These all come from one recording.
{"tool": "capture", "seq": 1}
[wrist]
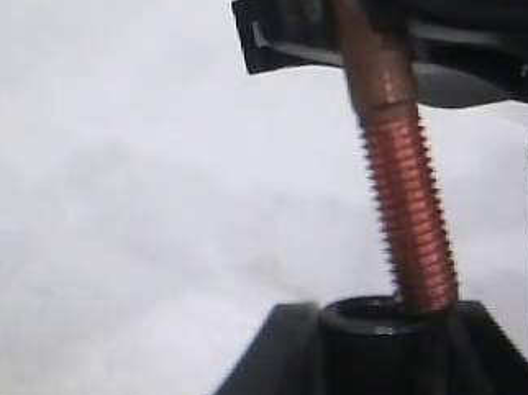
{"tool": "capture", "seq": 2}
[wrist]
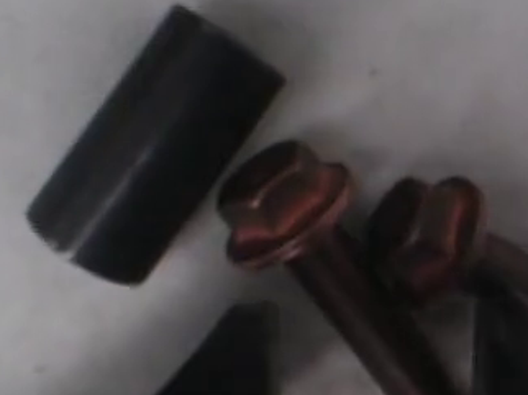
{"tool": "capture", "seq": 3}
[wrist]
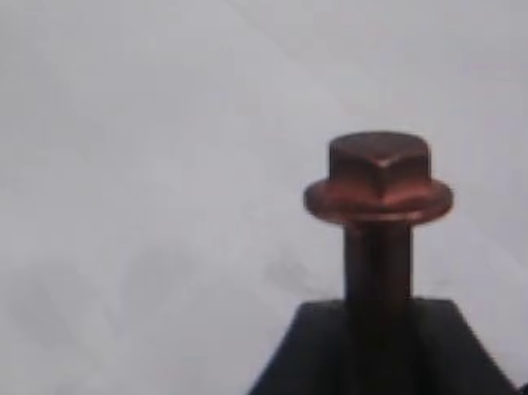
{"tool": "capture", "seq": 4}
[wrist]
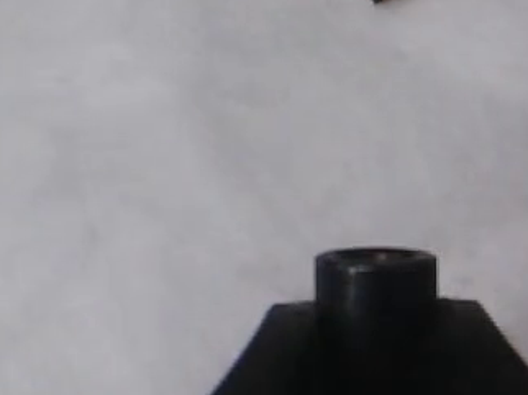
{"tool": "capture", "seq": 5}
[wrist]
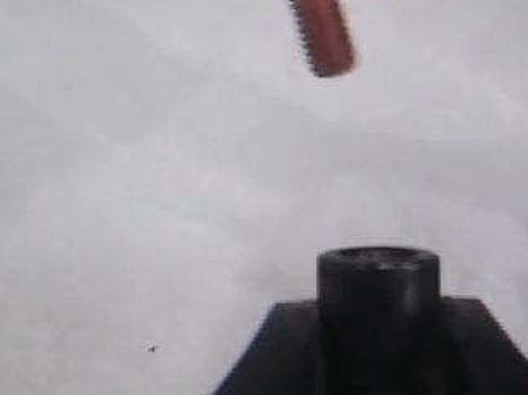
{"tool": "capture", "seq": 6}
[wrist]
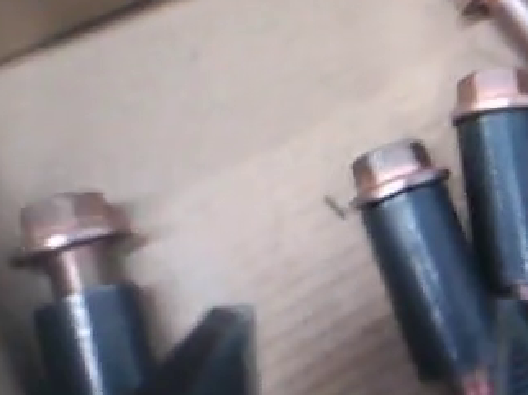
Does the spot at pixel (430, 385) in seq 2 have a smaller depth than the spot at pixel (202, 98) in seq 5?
Yep.
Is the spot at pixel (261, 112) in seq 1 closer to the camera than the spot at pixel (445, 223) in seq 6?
Nope.
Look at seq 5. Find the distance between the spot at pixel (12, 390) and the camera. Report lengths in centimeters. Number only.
32.3
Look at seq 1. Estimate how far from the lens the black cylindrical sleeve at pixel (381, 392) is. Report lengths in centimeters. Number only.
10.4
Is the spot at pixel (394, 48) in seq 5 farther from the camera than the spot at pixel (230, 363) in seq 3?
Yep.
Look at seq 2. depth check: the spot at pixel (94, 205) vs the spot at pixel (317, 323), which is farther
spot at pixel (317, 323)
